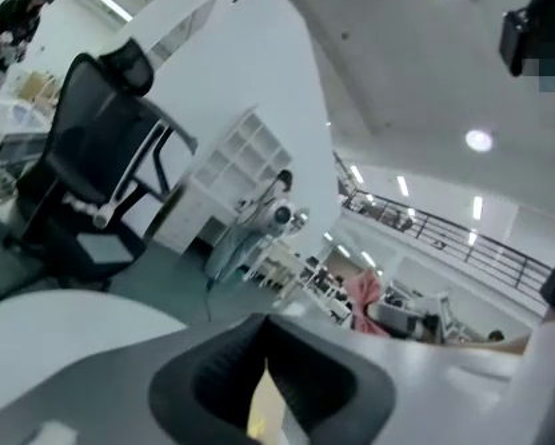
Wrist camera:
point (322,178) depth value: 12.5 feet
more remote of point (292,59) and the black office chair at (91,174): Point (292,59)
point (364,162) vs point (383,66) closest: Point (383,66)
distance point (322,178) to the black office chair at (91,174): 11.7 feet
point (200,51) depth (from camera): 6.4 feet
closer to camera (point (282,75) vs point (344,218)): Point (282,75)
